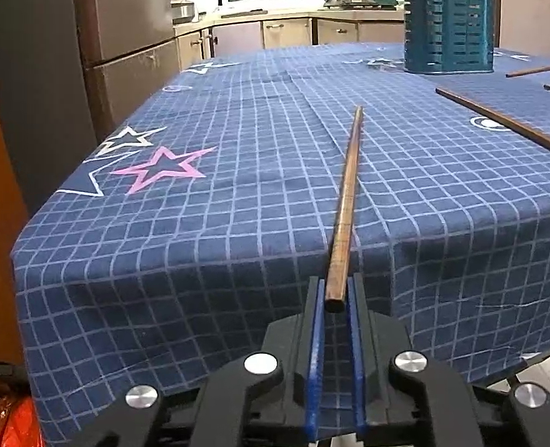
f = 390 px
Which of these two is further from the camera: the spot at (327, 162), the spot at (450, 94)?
The spot at (450, 94)
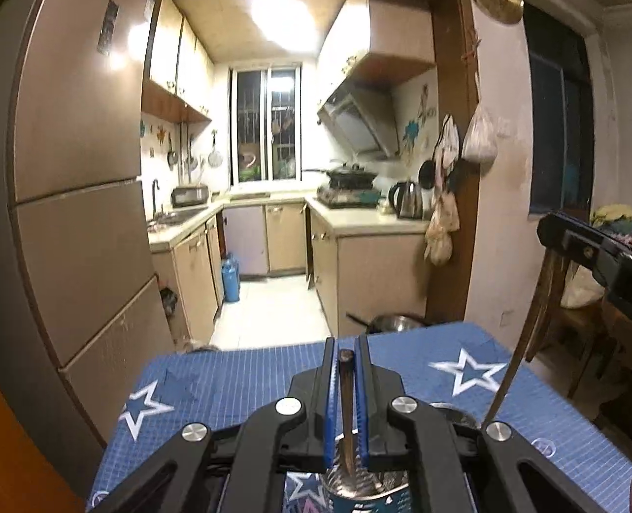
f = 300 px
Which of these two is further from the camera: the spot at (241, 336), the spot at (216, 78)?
The spot at (216, 78)
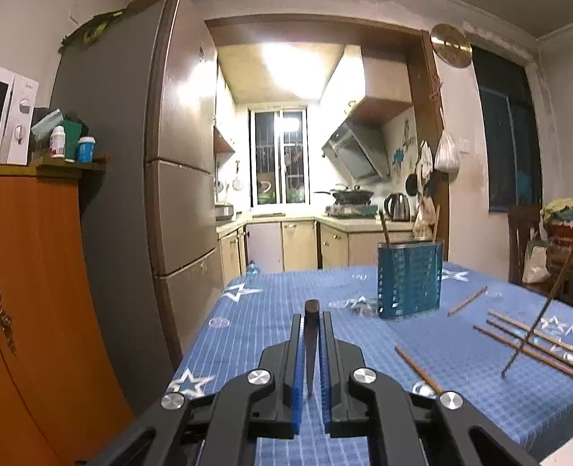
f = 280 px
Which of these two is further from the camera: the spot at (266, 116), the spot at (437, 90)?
The spot at (266, 116)
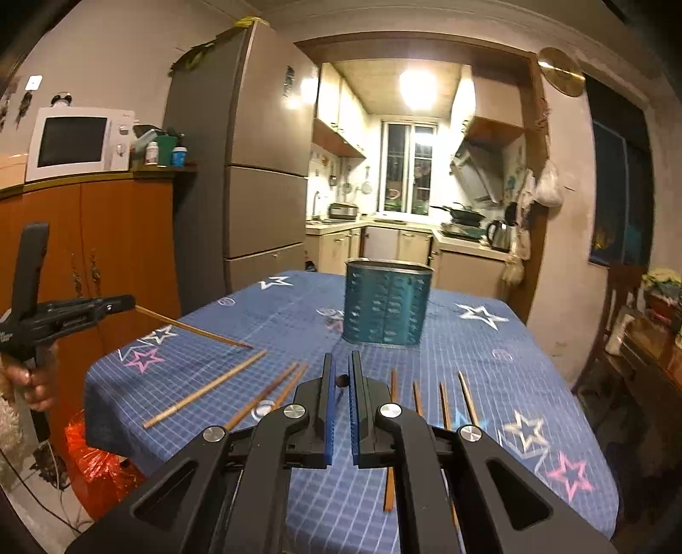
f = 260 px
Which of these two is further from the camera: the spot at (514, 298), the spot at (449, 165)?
The spot at (449, 165)
